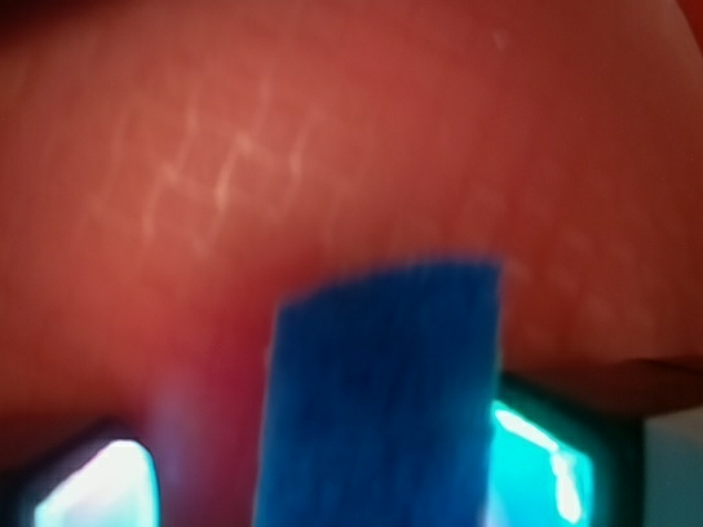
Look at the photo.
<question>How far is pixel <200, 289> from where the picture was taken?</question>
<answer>Approx. 60 mm.</answer>
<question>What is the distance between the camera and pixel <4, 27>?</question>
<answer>Approx. 55 mm.</answer>
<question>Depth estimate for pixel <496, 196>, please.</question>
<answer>Approx. 69 mm.</answer>
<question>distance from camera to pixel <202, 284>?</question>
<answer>Approx. 60 mm.</answer>
